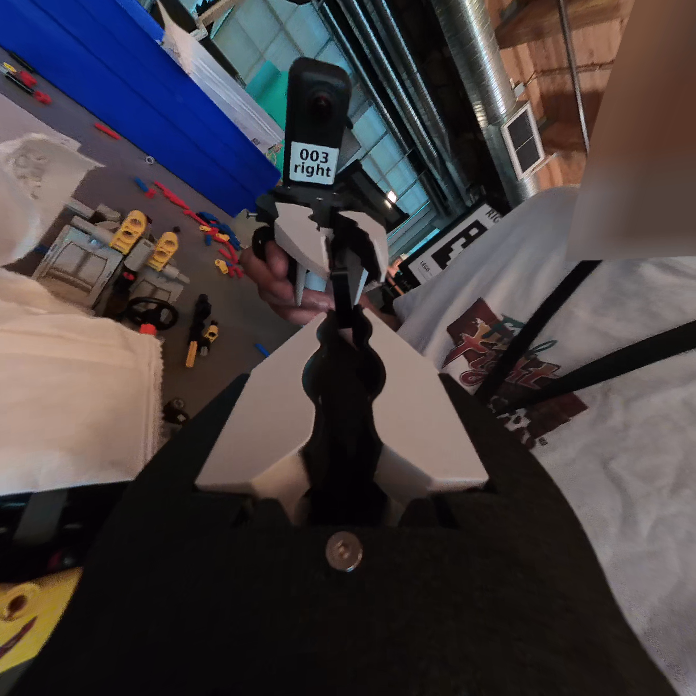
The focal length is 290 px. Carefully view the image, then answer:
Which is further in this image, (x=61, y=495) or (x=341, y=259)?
(x=341, y=259)

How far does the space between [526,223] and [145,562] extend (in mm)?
416

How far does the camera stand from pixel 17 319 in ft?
0.311

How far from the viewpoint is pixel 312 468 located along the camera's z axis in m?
0.072

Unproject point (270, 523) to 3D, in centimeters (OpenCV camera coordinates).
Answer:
(-1.5, 3.4, 5.6)

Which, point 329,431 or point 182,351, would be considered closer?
point 182,351

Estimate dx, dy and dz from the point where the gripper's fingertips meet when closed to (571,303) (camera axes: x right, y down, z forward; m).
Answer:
(0.204, -0.026, 0.113)

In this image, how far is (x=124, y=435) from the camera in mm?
95

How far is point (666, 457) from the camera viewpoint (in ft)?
0.669

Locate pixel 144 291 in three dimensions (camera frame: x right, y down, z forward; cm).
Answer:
(-11.6, -3.2, 16.6)

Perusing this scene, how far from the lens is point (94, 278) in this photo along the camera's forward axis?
0.149 metres

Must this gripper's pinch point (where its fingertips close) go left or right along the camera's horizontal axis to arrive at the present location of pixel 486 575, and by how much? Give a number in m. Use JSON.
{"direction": "right", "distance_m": 0.022}

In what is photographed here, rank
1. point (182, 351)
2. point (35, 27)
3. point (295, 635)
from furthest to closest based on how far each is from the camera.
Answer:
point (35, 27), point (182, 351), point (295, 635)

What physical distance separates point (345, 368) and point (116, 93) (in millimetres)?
384

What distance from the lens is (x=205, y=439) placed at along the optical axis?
0.074 meters

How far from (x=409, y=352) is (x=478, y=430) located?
0.038 meters

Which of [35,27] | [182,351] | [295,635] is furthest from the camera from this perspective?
[35,27]

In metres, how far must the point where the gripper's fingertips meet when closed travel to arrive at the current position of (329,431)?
0.148

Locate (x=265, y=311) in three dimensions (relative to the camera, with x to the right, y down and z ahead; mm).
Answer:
(-96, -42, 338)

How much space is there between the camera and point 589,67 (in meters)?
2.894

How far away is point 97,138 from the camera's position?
0.292 meters

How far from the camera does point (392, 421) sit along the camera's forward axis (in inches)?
3.12

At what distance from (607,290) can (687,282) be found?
46 millimetres

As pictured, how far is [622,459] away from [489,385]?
0.103 metres

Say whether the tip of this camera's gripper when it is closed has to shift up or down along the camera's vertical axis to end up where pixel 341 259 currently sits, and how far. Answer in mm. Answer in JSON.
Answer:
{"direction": "up", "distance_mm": 53}

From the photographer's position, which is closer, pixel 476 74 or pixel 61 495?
pixel 61 495

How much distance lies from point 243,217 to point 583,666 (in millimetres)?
568
